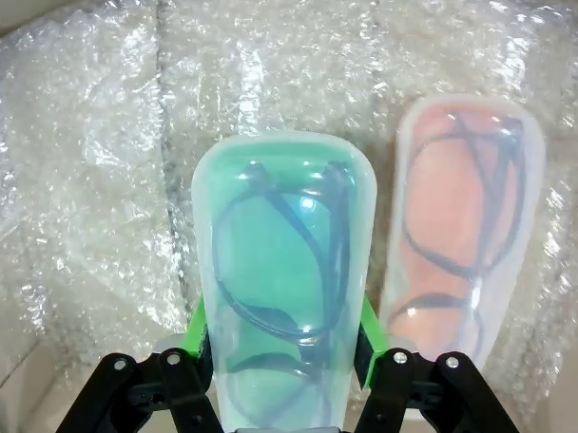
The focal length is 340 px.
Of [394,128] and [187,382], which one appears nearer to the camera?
[187,382]

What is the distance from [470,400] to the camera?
75mm

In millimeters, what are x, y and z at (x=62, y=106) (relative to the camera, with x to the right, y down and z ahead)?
(-118, -58, 145)

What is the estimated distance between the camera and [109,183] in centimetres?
15.9

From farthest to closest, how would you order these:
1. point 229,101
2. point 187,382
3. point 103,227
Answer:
point 103,227 > point 229,101 > point 187,382

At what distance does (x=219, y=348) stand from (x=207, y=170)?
0.205ft

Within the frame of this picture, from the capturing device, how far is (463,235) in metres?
0.13

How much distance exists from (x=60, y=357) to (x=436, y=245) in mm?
270

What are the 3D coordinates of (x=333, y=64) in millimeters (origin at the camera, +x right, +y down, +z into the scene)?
(18, -64, 133)

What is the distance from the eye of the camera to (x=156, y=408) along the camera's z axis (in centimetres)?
8.9

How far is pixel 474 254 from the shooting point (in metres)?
0.14

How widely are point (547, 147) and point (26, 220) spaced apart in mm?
290

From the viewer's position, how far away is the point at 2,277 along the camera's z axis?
0.16 m

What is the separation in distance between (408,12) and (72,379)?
0.31 meters

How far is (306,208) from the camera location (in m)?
0.10

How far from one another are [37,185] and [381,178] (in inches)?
7.41

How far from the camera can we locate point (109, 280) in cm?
18.0

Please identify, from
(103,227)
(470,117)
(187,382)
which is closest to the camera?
(187,382)

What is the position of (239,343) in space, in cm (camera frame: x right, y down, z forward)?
(-1.8, 4.4, 11.4)

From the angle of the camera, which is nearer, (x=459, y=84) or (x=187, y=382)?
(x=187, y=382)

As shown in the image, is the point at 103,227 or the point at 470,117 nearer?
the point at 470,117

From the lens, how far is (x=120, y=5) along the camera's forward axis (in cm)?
12.2

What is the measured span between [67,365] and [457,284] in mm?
272
